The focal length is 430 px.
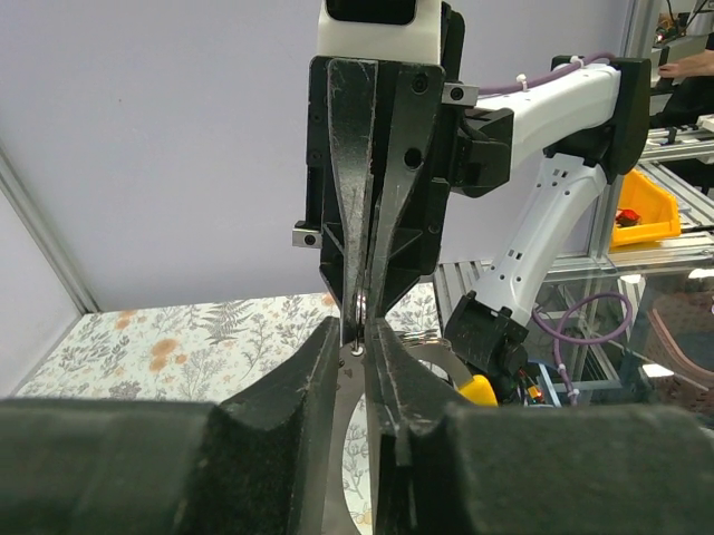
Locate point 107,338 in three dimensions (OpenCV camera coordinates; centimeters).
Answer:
(-46.9, 12.1, 80.0)

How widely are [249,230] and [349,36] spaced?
2.166 feet

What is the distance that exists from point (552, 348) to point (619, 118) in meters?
0.33

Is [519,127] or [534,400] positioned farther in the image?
[534,400]

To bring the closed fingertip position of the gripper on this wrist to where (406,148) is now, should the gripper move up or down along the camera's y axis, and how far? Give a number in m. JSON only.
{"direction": "up", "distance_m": 0.070}

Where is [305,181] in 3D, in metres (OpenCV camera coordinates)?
(-0.097, -0.164, 0.774)

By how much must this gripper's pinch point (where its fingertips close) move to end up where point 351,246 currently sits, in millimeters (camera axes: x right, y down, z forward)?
(1, -29, 17)

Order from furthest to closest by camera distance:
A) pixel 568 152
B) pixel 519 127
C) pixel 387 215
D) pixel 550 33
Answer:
1. pixel 550 33
2. pixel 568 152
3. pixel 519 127
4. pixel 387 215

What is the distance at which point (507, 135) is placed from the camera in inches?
13.10

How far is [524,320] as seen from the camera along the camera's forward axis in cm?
48.5

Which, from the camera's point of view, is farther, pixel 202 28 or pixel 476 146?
pixel 202 28

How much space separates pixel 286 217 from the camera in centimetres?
79.6

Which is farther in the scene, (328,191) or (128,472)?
(328,191)

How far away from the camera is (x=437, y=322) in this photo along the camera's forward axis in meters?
0.71

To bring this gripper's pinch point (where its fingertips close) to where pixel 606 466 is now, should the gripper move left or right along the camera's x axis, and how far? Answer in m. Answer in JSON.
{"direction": "right", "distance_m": 0.022}

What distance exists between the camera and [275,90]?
2.213ft

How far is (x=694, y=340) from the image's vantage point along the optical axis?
0.61 m

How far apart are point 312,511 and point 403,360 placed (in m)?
0.04

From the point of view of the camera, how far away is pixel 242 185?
764mm

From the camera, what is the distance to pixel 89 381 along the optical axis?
708mm

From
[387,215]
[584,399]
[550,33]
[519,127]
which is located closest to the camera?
[387,215]

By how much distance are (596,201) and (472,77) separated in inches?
12.20

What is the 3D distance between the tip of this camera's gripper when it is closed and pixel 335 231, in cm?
7.1

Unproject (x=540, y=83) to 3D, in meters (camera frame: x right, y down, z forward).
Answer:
(0.166, -0.174, 0.394)

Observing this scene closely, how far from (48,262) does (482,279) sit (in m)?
0.82

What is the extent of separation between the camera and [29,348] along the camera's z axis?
30.71 inches

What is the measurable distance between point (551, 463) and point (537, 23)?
2.396ft
